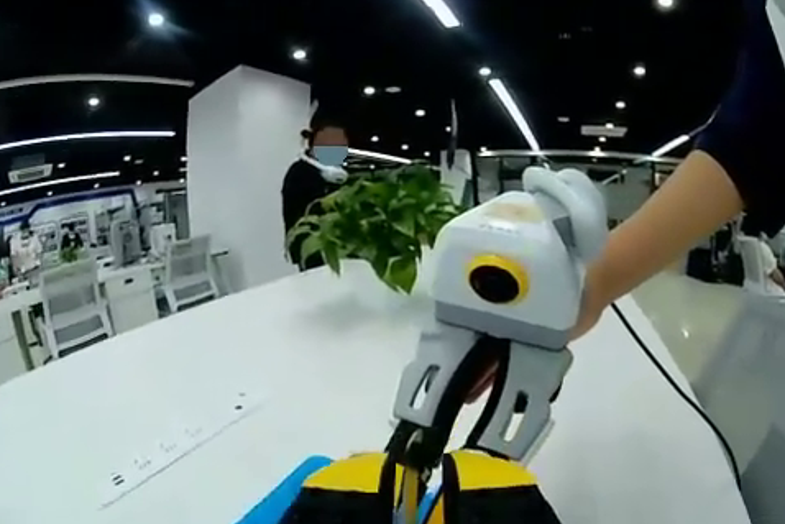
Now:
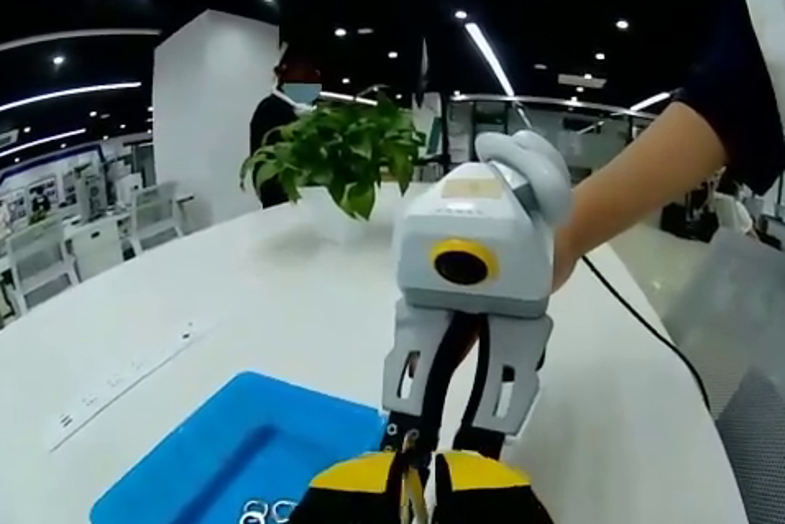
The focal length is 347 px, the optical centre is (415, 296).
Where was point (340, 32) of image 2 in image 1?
[369, 90]
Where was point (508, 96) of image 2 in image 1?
[533, 150]
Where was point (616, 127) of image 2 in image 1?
[639, 175]
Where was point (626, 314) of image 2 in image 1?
[656, 382]
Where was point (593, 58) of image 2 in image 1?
[614, 107]
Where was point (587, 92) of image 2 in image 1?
[609, 142]
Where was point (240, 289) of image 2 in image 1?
[288, 360]
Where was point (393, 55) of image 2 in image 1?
[420, 113]
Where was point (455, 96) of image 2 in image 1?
[482, 152]
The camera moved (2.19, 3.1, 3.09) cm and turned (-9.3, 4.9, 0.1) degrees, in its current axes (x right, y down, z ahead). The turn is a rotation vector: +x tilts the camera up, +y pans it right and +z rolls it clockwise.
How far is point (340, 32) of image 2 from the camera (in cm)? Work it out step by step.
Same point in image 1: (369, 90)
Lens distortion: too large to triangulate
Depth by eye ≈ 338.4 cm
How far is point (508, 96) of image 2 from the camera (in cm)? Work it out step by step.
Same point in image 1: (533, 150)
Lens distortion: too large to triangulate
Depth by eye ≈ 479.1 cm
